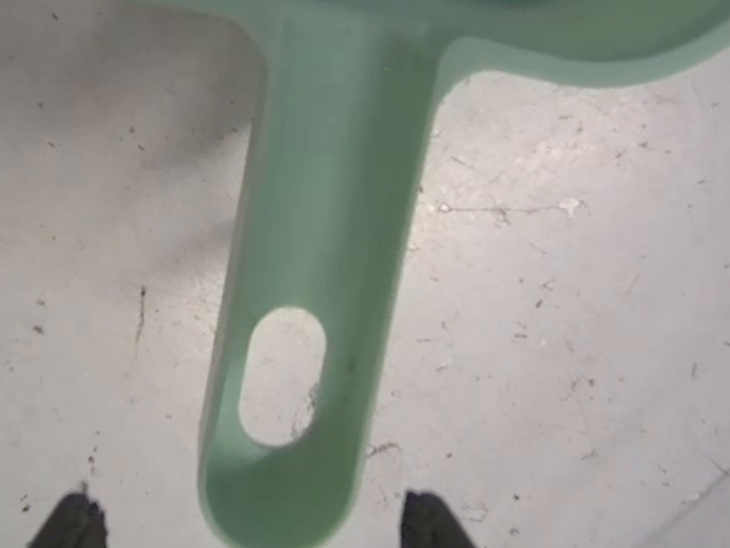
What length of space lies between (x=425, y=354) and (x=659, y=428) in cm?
6.5

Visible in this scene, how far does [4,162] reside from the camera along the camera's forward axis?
13.4 centimetres

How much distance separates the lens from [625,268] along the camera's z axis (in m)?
0.175

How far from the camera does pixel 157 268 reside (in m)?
0.152

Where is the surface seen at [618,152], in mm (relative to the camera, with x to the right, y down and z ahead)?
(53, -26, 160)

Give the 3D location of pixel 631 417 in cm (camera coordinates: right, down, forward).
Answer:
(6.3, 3.0, 19.6)

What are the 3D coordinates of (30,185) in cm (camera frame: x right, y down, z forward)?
(-6.9, -1.7, 13.7)

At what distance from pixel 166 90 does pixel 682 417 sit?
147 millimetres

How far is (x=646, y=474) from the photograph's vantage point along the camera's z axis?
0.674 feet

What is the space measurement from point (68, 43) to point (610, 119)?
0.369 ft

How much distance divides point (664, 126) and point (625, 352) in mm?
53

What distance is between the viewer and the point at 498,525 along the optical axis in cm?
20.5

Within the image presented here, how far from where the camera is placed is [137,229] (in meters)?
0.147

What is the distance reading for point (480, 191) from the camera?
6.23 inches

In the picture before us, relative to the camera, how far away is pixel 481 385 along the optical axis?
18.3 centimetres

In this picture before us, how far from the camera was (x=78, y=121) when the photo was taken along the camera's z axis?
0.133m
